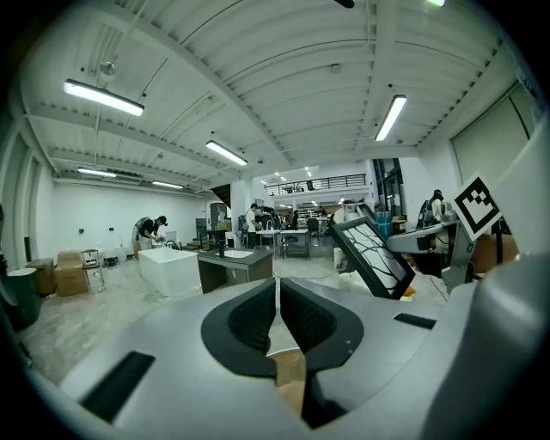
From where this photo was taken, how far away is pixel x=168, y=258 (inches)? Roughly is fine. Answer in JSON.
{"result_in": 68}
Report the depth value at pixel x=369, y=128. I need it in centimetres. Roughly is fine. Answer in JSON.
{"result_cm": 208}
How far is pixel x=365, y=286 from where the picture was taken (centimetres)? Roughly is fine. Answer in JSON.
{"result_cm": 103}
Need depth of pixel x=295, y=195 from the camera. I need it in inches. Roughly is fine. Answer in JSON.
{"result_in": 230}
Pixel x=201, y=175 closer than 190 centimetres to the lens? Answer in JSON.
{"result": false}
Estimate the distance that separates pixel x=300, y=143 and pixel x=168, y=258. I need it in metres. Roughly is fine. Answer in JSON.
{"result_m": 3.60}
